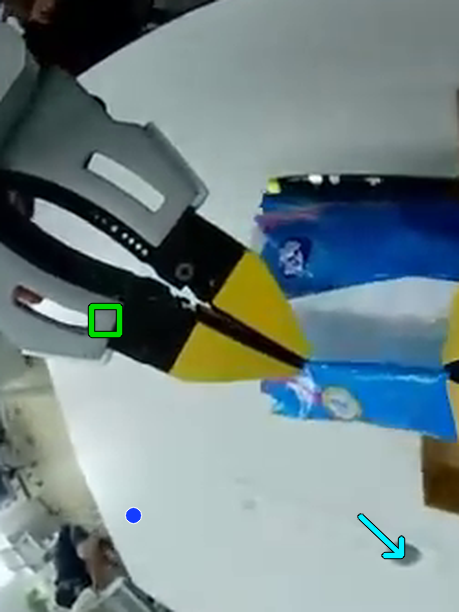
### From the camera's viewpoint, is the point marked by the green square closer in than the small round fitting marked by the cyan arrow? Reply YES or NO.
YES

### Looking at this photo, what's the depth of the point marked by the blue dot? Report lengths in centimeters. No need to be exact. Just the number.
70

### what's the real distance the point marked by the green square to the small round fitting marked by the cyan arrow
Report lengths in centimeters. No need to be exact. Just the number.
42

